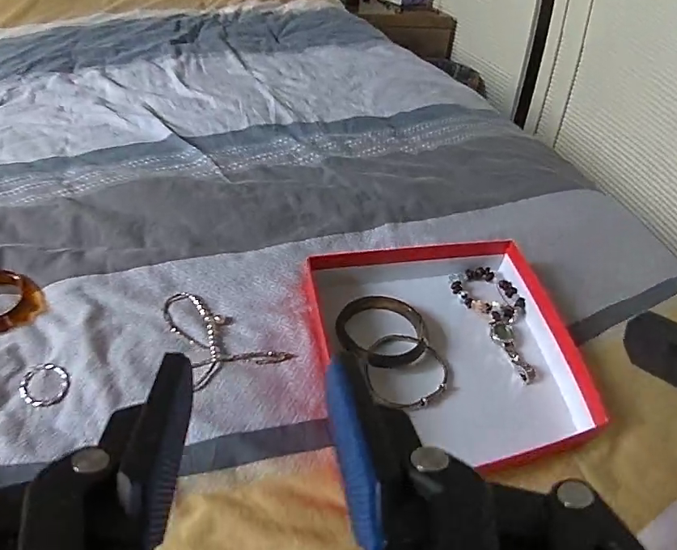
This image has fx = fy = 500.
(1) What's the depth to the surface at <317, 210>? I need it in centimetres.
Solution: 52.5 cm
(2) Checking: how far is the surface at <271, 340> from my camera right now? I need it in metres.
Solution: 0.399 m
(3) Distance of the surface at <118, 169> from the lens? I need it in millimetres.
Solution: 553 mm
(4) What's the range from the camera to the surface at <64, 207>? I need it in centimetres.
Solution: 48.7 cm
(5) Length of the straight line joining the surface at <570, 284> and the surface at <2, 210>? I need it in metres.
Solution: 0.633 m
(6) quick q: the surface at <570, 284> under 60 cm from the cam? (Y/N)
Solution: Y
